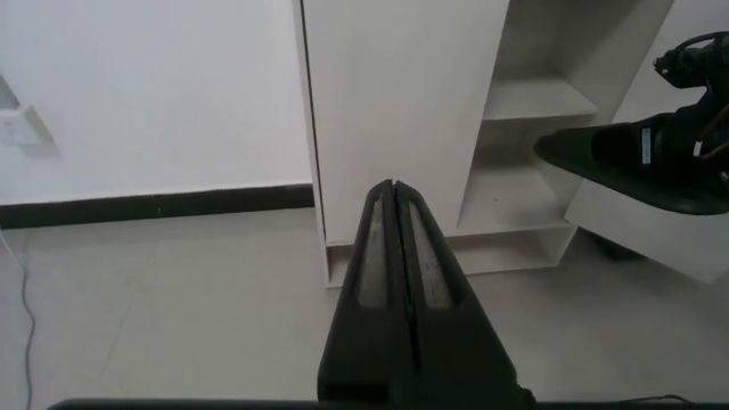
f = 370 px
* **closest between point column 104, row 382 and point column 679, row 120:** point column 679, row 120
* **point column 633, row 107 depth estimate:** 58.9 centimetres
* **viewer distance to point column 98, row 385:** 67.5 centimetres
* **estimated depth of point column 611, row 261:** 90.5 centimetres
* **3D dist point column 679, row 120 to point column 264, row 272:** 76.9 centimetres
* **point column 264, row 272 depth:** 85.5 centimetres
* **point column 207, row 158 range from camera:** 88.1 centimetres
